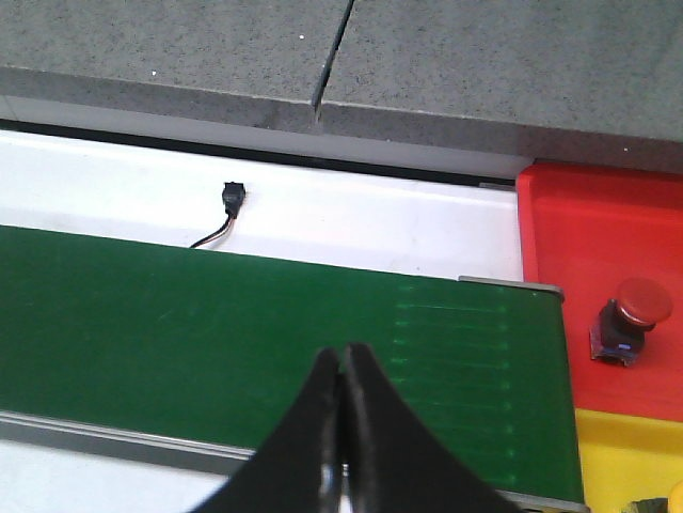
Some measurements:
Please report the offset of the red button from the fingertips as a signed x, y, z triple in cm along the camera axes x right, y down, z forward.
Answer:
(21.1, 0.7, 25.7)
